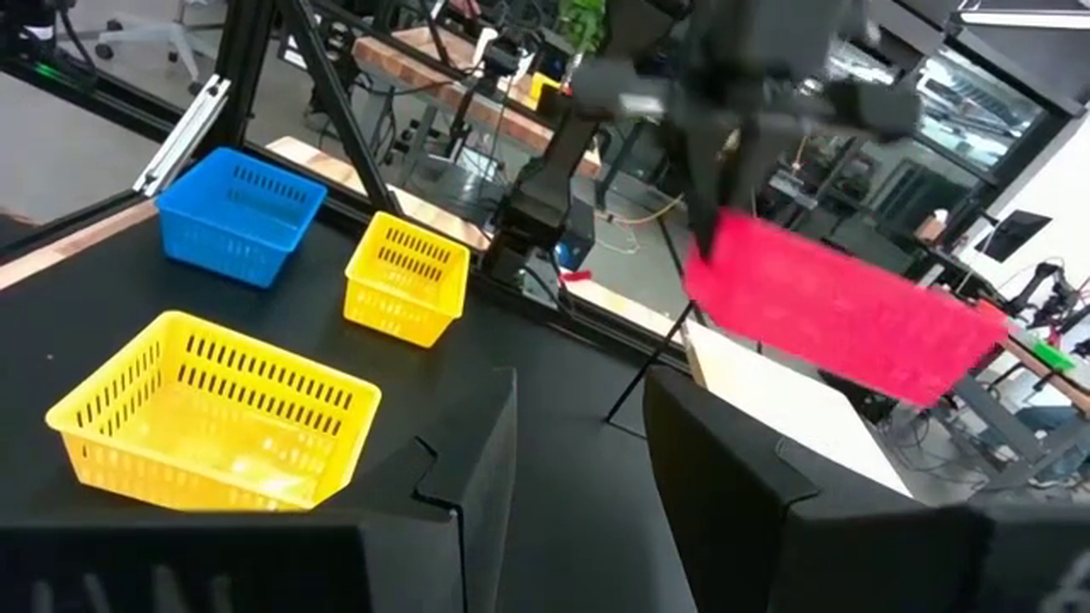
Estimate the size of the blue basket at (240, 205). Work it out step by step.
Real size ≈ 13.8 cm
Edges: (167, 190), (299, 241)
Size in pixels = sqrt((299 - 167)^2 + (241 - 190)^2) = 142 px
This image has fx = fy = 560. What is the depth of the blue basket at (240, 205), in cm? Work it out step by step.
Distance = focal length * real size / size in pixels = 560 * 13.8 / 142 = 54.4 cm
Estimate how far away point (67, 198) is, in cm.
157.0
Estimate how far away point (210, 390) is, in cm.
39.3
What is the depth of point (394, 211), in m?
0.674
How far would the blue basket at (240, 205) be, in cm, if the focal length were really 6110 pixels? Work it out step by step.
Distance = focal length * real size / size in pixels = 6110 * 13.8 / 142 = 593.8 cm
